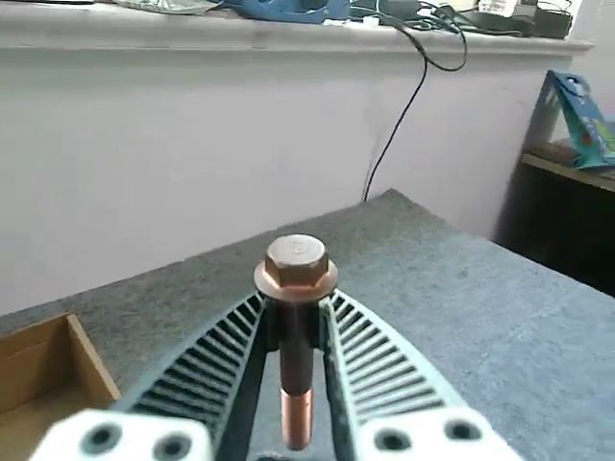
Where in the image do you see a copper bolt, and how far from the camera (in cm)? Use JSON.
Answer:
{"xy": [296, 331], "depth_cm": 10.8}

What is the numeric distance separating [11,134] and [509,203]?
1.073m

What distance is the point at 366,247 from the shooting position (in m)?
0.576

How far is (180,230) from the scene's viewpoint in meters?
0.479

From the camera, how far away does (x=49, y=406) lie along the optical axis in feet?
1.062

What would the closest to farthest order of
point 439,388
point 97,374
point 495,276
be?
point 439,388
point 97,374
point 495,276

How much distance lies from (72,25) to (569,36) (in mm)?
945

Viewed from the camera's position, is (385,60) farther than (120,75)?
Yes

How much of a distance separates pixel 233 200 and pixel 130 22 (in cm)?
22.4

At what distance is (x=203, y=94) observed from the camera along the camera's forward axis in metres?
0.427

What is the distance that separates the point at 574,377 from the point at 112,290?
45.5 centimetres

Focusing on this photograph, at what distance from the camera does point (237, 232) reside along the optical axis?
1.757 feet

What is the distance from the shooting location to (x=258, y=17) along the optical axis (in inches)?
16.07

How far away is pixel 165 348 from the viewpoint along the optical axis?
0.386 meters

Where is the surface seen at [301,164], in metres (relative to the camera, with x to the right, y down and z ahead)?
(-0.007, -0.084, 0.559)

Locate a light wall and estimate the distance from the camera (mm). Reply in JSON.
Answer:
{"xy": [191, 133], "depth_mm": 437}

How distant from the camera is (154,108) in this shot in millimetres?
400

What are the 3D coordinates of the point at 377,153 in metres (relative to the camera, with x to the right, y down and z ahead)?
(0.106, -0.116, 0.657)

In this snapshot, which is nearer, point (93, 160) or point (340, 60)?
point (93, 160)
